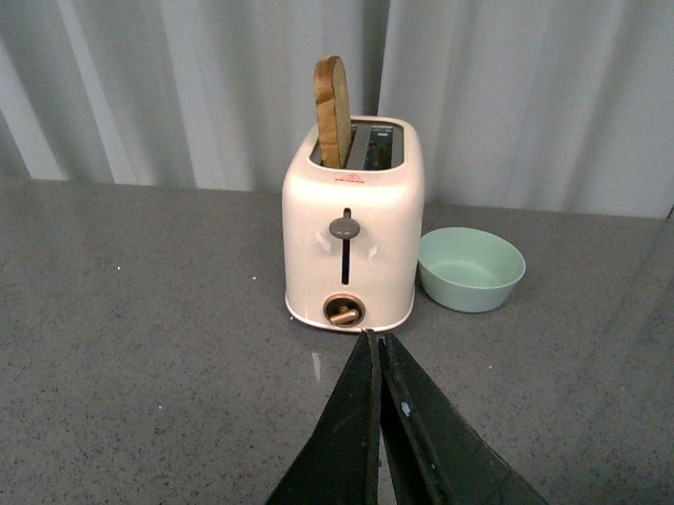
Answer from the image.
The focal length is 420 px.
Determine the physical width of the cream toaster. Measure in inches. -> 4.6 inches
Find which of the mint green bowl and the cream toaster lies farther from the camera. -> the mint green bowl
Give me the range from the camera to the bread slice. Measure in inches. -> 14.2 inches
